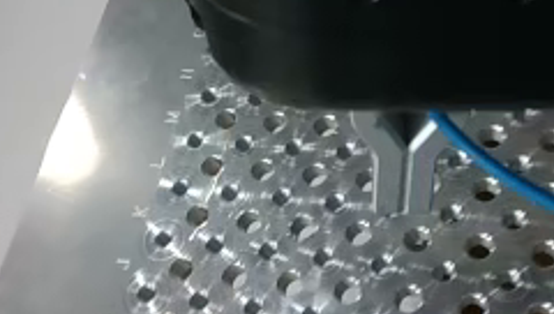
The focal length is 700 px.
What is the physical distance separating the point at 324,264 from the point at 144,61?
12.4cm

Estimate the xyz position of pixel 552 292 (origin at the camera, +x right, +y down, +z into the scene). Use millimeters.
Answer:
(84, 42, 209)

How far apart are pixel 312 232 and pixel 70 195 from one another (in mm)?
101

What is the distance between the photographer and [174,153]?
0.908 feet

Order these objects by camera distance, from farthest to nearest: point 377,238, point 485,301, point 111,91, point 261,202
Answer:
1. point 111,91
2. point 261,202
3. point 377,238
4. point 485,301

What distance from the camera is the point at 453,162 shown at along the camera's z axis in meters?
0.240

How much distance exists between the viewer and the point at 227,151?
27.0cm

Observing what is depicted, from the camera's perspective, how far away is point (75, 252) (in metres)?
0.271

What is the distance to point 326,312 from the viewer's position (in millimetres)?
230

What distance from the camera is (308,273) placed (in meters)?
0.238

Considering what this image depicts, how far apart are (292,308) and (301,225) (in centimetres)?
2.9

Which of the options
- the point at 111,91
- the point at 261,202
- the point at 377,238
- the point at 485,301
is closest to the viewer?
the point at 485,301

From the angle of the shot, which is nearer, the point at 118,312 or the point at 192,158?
the point at 118,312

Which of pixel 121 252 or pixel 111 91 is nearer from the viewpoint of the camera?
pixel 121 252

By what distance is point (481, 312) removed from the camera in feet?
0.704

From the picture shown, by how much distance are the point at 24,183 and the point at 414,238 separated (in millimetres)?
172

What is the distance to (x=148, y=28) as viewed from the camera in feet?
1.023

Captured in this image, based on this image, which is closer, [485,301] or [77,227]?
[485,301]

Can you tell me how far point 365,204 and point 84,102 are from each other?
13.2cm

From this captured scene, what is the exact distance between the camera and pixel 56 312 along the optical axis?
0.261 metres

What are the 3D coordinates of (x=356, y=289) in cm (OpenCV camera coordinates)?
(2.6, 4.4, 23.0)

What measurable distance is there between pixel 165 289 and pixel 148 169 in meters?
0.050

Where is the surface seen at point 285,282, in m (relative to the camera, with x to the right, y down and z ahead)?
(0.003, 0.043, 0.239)
